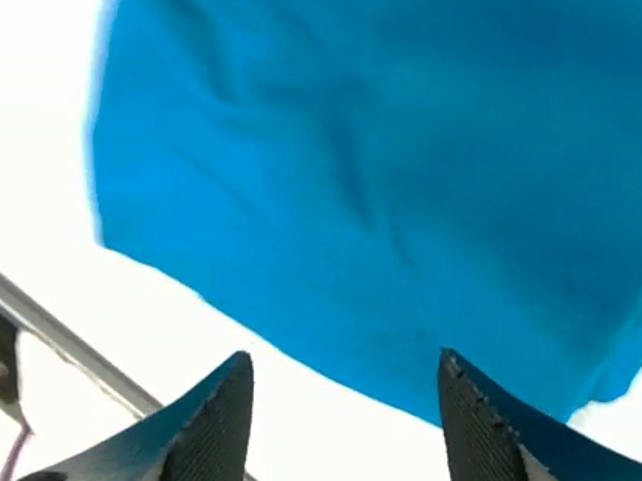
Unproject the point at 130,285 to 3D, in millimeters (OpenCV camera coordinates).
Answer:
(-97, 23, 315)

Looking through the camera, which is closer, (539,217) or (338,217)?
(539,217)

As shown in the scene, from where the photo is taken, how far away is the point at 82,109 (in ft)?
0.93

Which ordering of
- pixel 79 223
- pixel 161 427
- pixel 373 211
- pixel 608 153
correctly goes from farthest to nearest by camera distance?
pixel 79 223 → pixel 373 211 → pixel 608 153 → pixel 161 427

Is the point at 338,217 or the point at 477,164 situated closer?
the point at 477,164

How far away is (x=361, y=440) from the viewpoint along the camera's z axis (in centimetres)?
27.3

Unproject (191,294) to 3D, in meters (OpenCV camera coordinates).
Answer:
(-0.062, 0.026, 0.294)

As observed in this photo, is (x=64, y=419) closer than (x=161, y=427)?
No

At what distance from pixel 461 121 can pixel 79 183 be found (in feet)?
0.68

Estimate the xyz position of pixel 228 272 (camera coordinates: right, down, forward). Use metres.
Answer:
(-0.035, 0.013, 0.234)

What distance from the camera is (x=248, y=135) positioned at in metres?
0.19

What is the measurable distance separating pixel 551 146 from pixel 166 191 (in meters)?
0.13

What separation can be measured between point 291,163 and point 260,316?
0.242 ft

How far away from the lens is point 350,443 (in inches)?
10.94

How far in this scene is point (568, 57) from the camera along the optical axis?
14.5 cm

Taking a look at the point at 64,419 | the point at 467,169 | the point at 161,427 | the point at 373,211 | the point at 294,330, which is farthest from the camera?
the point at 64,419

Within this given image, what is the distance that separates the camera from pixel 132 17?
19.7cm

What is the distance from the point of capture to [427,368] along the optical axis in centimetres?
21.7

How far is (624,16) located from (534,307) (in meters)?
0.08

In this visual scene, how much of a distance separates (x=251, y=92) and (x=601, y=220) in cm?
10.7

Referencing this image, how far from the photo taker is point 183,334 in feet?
1.02

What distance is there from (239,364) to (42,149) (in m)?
0.22

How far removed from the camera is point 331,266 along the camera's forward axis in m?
0.21
